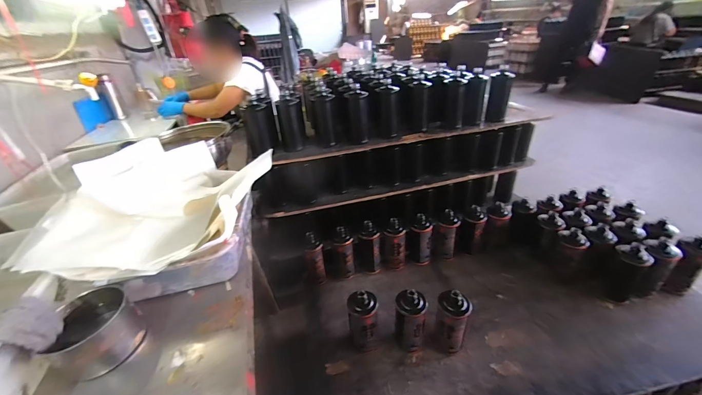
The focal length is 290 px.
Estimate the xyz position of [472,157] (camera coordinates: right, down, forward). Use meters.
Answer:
(0.500, -0.163, 1.209)

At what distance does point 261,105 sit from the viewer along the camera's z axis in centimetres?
94.6

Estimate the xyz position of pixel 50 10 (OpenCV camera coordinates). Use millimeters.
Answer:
(-1306, -812, 1280)

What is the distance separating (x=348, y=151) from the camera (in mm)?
1027

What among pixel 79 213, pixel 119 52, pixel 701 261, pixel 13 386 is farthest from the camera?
pixel 119 52

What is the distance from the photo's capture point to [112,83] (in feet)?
5.044

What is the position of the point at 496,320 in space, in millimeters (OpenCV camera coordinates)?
(423, 356, 855)

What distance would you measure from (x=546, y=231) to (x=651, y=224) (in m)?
0.296

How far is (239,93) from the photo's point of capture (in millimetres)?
1450

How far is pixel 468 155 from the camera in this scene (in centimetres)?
120.1

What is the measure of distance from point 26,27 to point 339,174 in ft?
4.817

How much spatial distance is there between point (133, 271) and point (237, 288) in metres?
0.191

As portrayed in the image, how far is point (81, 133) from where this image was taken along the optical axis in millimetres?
1299

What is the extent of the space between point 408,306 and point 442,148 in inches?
26.70

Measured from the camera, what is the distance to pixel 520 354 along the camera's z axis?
0.785 metres

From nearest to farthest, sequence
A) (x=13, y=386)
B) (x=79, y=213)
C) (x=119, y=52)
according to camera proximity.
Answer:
(x=13, y=386), (x=79, y=213), (x=119, y=52)

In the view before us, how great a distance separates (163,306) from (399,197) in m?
0.861

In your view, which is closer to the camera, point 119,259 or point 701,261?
point 119,259

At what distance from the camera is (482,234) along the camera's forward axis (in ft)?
3.412

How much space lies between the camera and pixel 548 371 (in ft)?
2.382

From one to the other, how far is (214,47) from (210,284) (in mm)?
1408

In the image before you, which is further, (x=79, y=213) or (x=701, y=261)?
(x=701, y=261)

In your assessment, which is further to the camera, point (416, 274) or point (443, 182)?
point (443, 182)
